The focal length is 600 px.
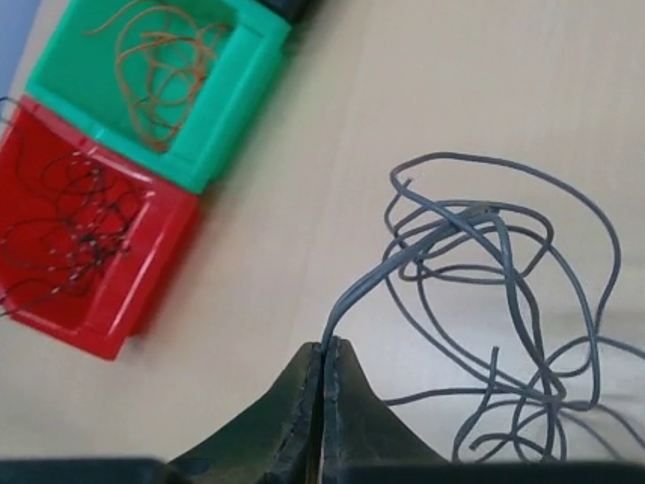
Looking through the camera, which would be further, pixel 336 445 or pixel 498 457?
pixel 498 457

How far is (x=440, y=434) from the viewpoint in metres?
0.258

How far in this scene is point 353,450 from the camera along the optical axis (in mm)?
78

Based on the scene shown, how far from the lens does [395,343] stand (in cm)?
28.6

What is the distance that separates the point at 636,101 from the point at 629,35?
33mm

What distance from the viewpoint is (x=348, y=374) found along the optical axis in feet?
0.371

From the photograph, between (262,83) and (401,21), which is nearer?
(401,21)

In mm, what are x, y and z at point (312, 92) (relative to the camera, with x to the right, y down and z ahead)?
(-6, -92, 377)

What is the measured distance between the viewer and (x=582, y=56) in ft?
0.888

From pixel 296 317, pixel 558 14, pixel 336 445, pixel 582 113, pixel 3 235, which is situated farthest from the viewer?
pixel 3 235

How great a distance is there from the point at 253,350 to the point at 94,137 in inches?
6.33

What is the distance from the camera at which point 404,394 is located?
10.83 inches

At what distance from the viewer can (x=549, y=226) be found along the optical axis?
25.5 cm

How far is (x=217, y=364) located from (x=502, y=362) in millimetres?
179

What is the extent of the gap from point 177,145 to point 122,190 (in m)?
0.114

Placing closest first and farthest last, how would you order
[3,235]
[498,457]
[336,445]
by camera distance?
[336,445] → [498,457] → [3,235]

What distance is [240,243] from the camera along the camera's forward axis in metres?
0.378

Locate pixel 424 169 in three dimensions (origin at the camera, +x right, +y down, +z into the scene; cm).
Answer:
(5.2, -3.7, 30.7)

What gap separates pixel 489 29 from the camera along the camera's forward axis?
308 millimetres

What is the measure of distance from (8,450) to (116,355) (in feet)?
0.601

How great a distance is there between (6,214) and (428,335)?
35.6cm

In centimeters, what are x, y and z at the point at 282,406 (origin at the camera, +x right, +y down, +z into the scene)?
(-0.7, 2.7, 9.7)

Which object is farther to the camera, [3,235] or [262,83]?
[3,235]
